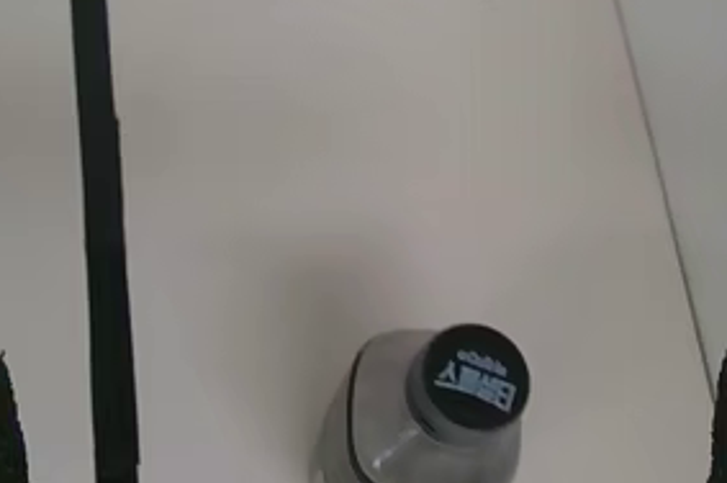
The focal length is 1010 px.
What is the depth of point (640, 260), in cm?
57.2
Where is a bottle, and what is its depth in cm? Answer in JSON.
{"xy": [420, 438], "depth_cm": 35.0}
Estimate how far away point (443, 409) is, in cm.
33.1
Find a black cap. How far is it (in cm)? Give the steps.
Pixel: (476, 373)
Opposite edges: (473, 324), (473, 430)
Span in pixels = 430 - 324 = 106 px
True span: about 3.6 cm
Distance from the camera = focal length * true span / span in pixels = 1010 * 3.6 / 106 = 34.3 cm
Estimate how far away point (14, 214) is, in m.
0.482
